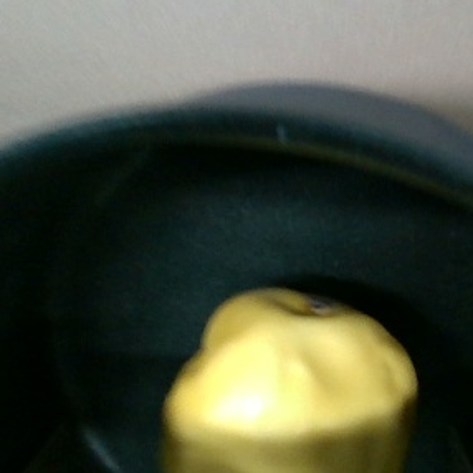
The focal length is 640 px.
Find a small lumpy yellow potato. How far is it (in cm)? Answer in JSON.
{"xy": [286, 457], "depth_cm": 13.7}
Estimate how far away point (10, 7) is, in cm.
18.0
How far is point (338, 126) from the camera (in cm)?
16.9
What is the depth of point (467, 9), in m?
0.165
